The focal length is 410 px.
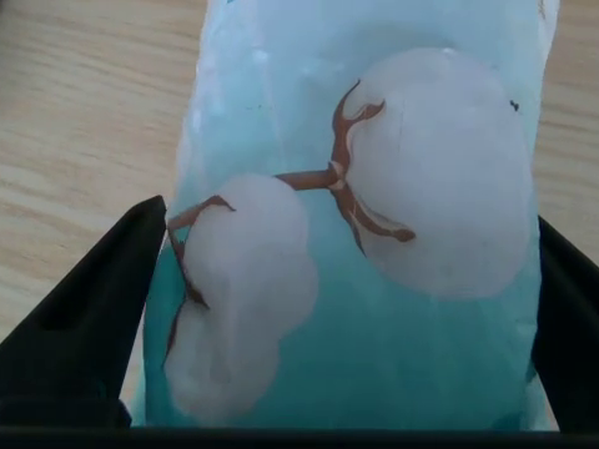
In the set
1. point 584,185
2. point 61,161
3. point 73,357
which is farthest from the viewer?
point 61,161

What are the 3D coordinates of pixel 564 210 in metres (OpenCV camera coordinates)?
(0.086, -0.004, 0.134)

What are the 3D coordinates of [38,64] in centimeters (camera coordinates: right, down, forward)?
(-11.5, -7.1, 18.1)

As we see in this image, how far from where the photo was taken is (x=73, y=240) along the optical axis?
15.9cm

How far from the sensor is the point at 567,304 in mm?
84

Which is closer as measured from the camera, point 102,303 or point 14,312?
point 102,303

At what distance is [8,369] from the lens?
0.07m

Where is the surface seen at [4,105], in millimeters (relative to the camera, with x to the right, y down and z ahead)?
(-128, -52, 179)

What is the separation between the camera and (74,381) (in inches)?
2.68

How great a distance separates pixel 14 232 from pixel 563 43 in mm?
218

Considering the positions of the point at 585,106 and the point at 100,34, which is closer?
the point at 585,106

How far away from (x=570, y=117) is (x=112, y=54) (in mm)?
179

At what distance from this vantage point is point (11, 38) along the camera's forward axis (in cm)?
18.7

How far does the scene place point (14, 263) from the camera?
161 mm

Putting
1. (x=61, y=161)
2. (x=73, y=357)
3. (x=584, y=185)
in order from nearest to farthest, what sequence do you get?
1. (x=73, y=357)
2. (x=584, y=185)
3. (x=61, y=161)

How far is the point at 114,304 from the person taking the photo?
8.5 cm

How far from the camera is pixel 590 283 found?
0.09m

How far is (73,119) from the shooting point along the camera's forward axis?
0.17 meters

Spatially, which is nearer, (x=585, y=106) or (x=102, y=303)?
(x=102, y=303)

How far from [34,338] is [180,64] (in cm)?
12.9

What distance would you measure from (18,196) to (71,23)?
8.1 cm

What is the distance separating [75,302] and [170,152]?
0.294 ft

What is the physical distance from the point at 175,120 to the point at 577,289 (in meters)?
0.14
